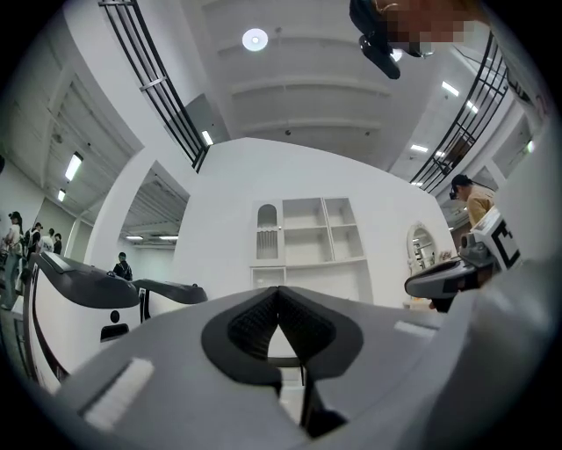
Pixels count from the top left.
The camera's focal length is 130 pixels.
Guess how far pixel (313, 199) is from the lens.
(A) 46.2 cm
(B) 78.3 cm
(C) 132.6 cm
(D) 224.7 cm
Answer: (C)
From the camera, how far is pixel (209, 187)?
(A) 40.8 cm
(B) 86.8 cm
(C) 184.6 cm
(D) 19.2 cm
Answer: (C)
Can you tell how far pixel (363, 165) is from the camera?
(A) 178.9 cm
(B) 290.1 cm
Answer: (A)
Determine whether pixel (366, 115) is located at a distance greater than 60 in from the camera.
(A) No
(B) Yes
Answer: (B)
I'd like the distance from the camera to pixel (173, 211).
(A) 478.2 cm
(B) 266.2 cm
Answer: (B)
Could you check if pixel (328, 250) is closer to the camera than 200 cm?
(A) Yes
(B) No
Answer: (A)
